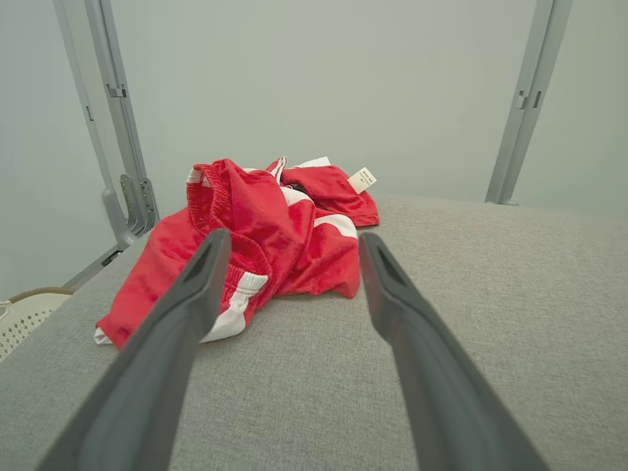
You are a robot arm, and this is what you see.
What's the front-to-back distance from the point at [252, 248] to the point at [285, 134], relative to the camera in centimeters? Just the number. 48.1
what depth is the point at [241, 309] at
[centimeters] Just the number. 24.5
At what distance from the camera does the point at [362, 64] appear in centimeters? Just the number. 68.0
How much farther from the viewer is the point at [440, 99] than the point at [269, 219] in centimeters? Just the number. 41.5
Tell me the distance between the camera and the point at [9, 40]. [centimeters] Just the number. 49.9
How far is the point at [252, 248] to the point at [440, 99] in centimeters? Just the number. 60.1
